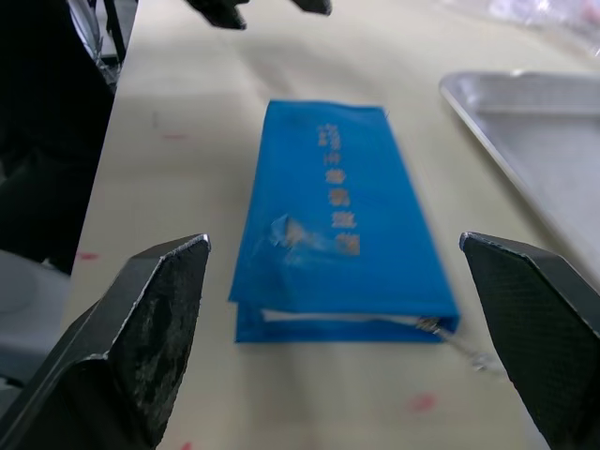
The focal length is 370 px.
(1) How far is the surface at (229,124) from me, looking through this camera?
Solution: Around 10.5 inches.
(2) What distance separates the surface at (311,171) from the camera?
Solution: Approximately 7.4 inches.
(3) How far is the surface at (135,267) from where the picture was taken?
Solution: The camera is 2.7 inches from the surface at (135,267).
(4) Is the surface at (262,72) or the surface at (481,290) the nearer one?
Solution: Going with the surface at (481,290).
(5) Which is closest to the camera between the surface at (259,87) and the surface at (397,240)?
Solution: The surface at (397,240), I think.
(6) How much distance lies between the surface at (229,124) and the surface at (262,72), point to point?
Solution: Best guess: 4.1 inches.
